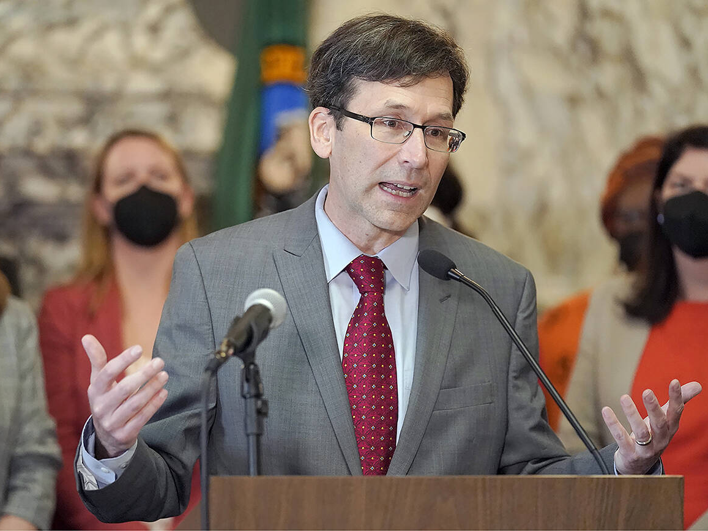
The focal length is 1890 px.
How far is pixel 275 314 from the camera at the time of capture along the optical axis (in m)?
3.11

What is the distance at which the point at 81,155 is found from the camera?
8.37 m

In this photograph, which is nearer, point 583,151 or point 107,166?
point 107,166

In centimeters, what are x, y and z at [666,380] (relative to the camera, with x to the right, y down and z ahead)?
(98, 36, 593)

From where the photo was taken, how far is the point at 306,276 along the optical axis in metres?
4.18

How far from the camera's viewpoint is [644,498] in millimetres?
3047

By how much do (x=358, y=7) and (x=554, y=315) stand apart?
2.15 m

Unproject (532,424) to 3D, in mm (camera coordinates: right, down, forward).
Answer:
(398, 355, 4209)

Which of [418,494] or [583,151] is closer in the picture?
[418,494]

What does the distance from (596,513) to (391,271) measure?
1.42 metres

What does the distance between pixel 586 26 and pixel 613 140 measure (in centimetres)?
57

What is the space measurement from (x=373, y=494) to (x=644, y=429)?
90 centimetres

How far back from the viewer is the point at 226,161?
8.35 metres

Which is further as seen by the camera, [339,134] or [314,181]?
[314,181]

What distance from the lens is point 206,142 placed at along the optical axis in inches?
333

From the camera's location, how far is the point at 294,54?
331 inches

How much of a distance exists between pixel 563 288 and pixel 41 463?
388 cm

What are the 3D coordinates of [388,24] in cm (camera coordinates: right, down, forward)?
(8, -53, 416)

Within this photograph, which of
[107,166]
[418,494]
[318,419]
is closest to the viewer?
[418,494]

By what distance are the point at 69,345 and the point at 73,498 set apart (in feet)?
1.81

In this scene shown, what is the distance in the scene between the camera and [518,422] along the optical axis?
13.9 feet

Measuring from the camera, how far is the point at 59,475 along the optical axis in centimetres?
679

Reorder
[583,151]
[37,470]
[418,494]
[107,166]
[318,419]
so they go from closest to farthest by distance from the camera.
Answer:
[418,494] < [318,419] < [37,470] < [107,166] < [583,151]
